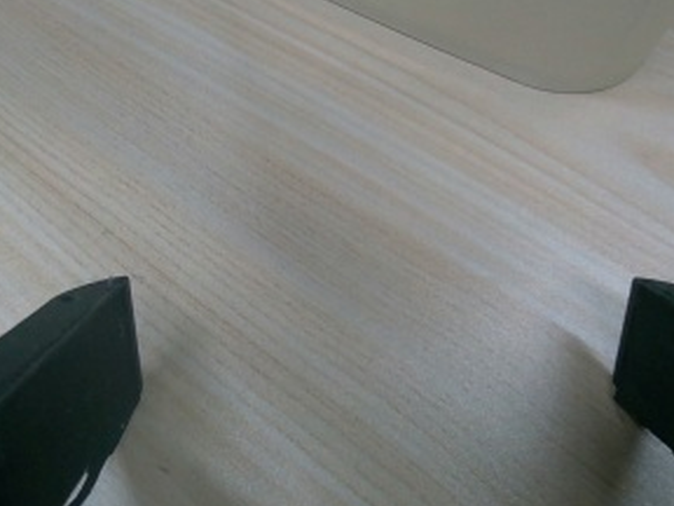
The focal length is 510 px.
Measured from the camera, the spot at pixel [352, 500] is 8.8 centimeters away.
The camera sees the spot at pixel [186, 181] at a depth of 11.9 centimeters.
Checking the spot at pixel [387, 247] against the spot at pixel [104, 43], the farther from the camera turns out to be the spot at pixel [104, 43].
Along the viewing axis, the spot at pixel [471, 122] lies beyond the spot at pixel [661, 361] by 5.2 centimeters.
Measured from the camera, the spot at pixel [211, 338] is 10.2 centimeters away.
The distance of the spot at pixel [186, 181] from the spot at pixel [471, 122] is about 7.1 centimeters.
